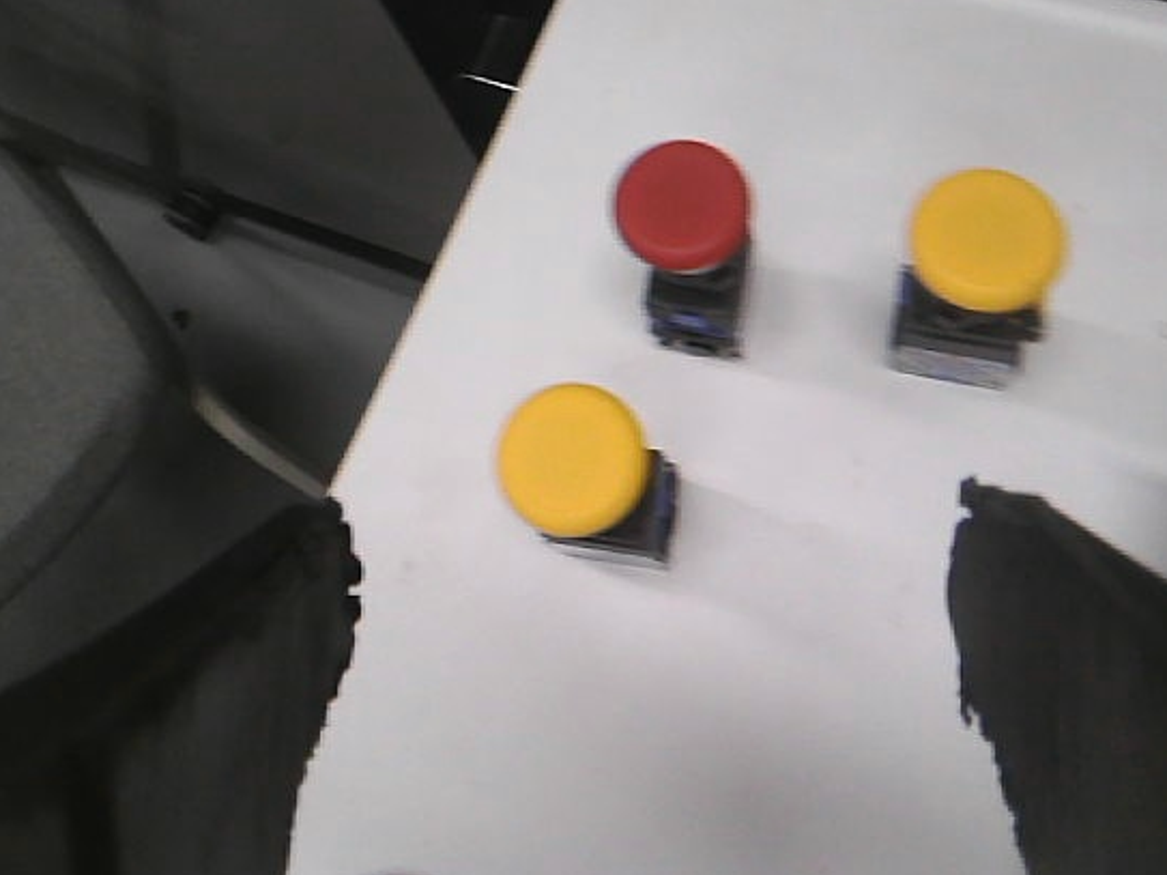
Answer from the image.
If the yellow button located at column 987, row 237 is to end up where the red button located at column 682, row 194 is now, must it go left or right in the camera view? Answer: left
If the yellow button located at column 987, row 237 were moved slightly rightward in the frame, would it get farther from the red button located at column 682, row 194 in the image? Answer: yes
